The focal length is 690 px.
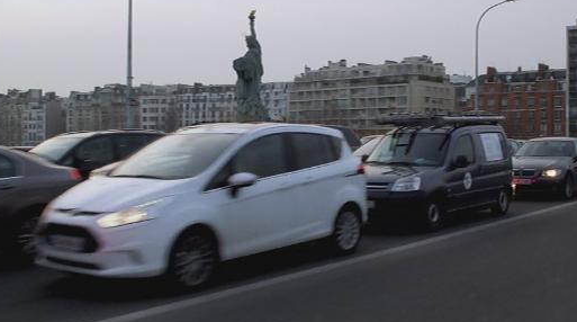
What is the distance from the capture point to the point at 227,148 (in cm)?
713

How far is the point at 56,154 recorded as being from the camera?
1104 cm

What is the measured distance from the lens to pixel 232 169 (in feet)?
23.0

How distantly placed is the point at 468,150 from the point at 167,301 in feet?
23.0

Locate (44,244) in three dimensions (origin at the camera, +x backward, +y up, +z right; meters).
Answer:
(-6.61, -0.79, -2.29)

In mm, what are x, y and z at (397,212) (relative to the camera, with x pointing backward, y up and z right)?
(-10359, -768, 1638)

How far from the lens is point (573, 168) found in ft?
51.9

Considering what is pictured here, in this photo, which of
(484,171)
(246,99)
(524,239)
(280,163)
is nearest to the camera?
(280,163)

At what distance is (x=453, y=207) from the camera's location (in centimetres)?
1111

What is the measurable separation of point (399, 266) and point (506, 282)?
4.32ft

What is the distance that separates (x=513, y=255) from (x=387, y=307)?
3.25m

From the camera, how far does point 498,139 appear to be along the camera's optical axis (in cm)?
1275

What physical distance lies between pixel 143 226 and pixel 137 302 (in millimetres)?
697

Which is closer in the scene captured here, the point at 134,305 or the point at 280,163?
the point at 134,305

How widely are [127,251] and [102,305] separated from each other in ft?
1.73

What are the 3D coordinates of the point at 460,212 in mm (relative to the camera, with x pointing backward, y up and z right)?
(-11437, -851, 2860)

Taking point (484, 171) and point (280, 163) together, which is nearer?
point (280, 163)

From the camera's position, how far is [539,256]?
27.7 ft

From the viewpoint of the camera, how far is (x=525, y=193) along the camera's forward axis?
1593 cm

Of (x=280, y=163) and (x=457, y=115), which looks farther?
(x=457, y=115)

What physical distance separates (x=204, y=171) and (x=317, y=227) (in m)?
1.87

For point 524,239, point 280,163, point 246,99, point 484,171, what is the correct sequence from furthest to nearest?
1. point 246,99
2. point 484,171
3. point 524,239
4. point 280,163

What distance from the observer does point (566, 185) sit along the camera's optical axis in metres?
15.5
